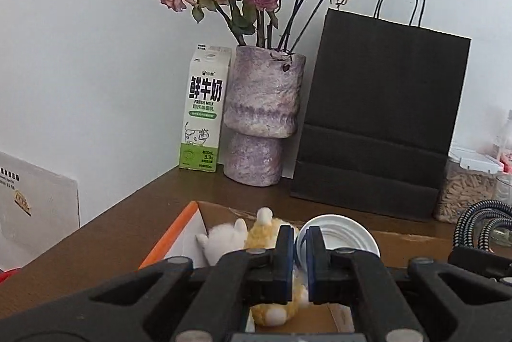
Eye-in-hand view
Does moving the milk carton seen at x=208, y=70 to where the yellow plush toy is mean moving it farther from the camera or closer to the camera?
closer
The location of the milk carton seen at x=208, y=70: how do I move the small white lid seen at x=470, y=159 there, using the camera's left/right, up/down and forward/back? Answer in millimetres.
464 mm left, 160 mm up, 46 mm forward
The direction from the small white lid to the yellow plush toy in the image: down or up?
down
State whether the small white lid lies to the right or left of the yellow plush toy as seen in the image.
right
